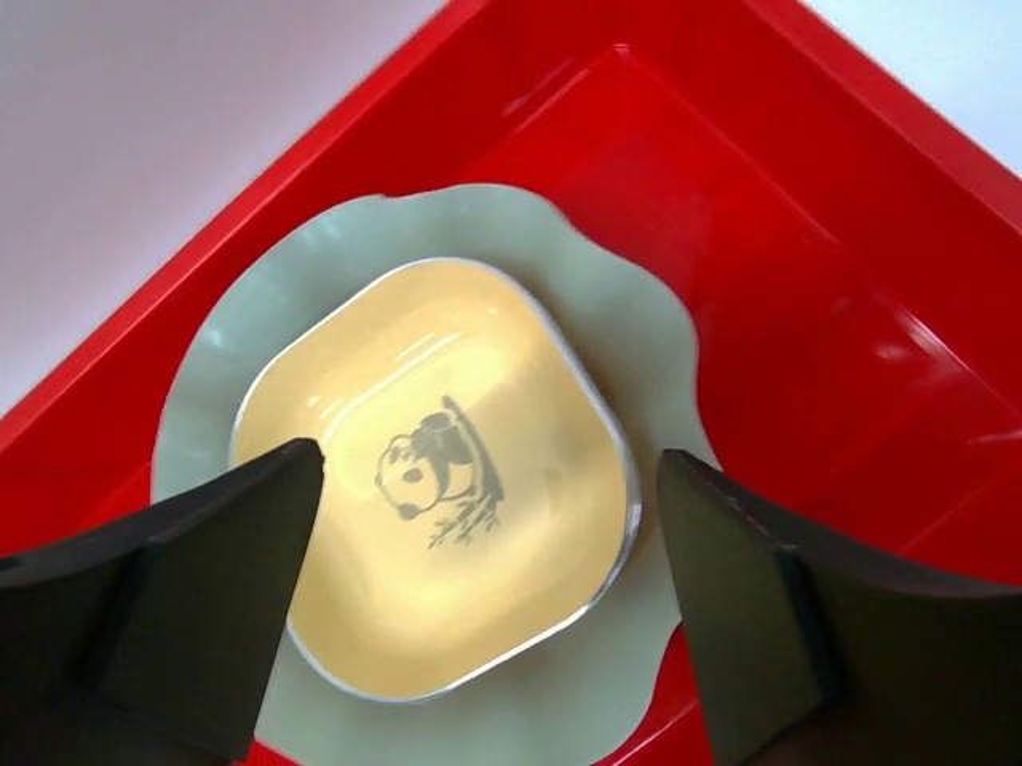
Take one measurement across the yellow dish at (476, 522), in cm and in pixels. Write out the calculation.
Real size ≈ 14.7 cm
Edge pixels: (334, 313), (521, 650)
Size in the image = √((521 − 334)² + (650 − 313)²) = 385 px
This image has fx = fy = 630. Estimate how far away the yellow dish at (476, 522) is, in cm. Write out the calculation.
Distance from the camera = focal length × real size ÷ size in the image = 630 × 14.7 ÷ 385 = 24.1 cm
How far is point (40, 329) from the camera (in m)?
0.344
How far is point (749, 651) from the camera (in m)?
0.092
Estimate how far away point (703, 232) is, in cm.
28.3
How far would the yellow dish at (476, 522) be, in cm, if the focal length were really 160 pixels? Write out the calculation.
Distance from the camera = focal length × real size ÷ size in the image = 160 × 14.7 ÷ 385 = 6.1 cm
